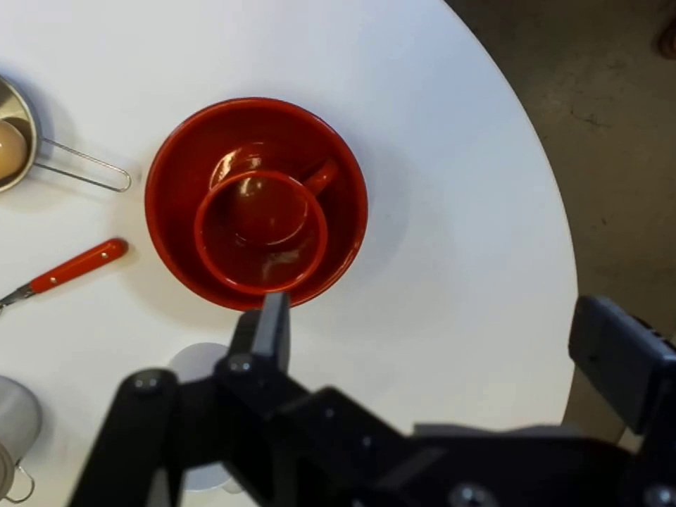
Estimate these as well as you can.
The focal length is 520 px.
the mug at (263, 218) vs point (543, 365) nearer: the mug at (263, 218)
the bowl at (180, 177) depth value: 39 centimetres
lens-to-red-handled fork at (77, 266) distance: 43 centimetres
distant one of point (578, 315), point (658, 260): point (658, 260)
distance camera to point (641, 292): 132 centimetres
